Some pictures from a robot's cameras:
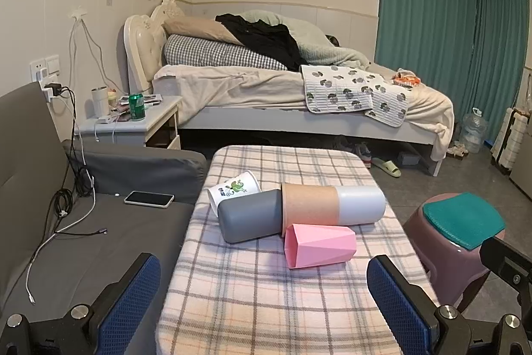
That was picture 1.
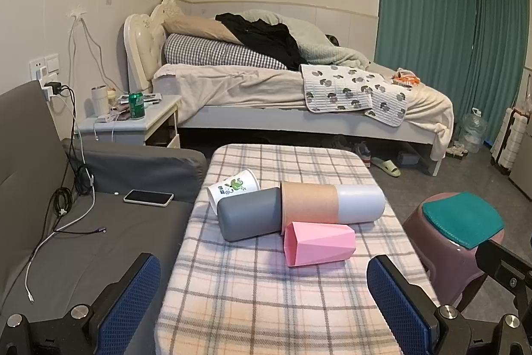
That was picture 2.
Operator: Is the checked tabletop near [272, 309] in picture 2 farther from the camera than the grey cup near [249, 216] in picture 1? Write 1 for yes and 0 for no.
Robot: 0
